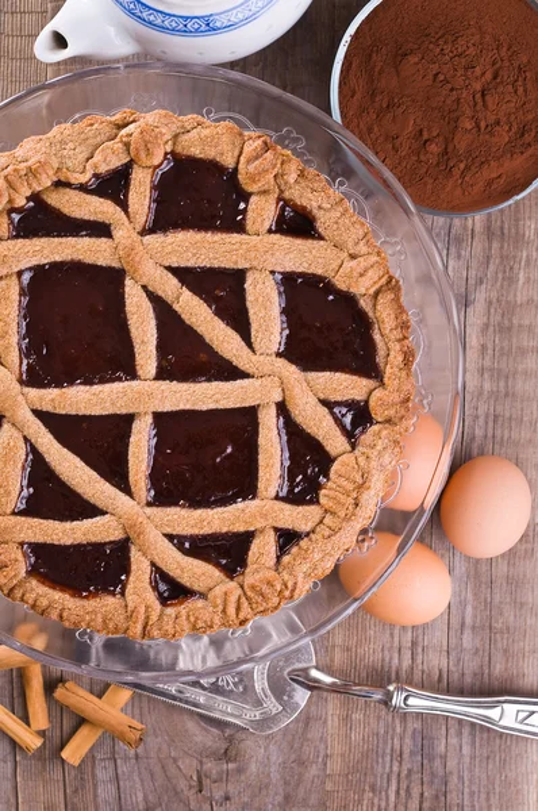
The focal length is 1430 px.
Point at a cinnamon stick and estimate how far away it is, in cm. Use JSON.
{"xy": [34, 677], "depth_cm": 73.4}
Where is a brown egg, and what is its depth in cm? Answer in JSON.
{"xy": [403, 583], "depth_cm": 70.9}
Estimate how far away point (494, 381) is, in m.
0.74
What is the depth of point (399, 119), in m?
0.69
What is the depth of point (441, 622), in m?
0.75
